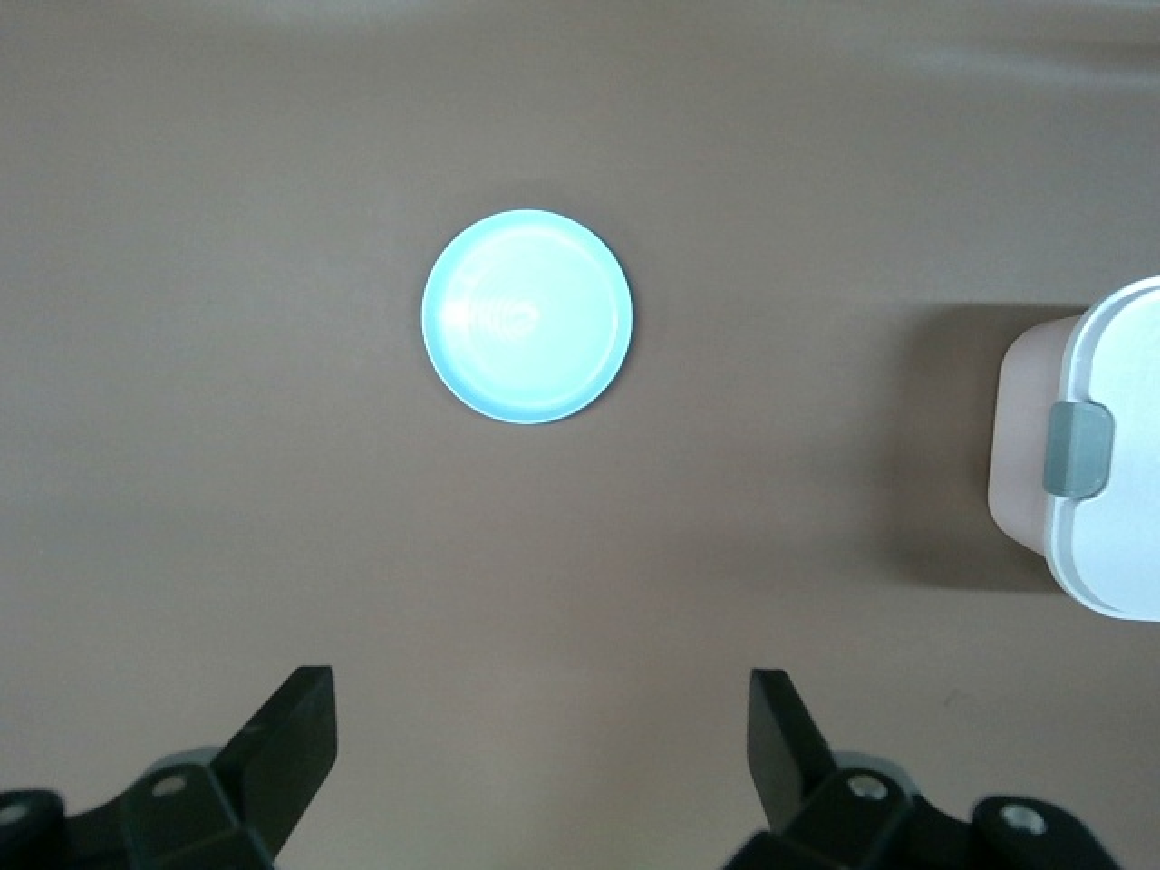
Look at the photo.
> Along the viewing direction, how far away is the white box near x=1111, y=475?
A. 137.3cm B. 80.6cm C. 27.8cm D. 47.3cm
D
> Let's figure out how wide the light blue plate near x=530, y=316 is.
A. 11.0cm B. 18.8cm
B
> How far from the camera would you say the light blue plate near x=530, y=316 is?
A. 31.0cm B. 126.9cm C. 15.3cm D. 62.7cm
D
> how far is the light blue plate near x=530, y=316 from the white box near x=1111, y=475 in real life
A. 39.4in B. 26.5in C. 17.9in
C
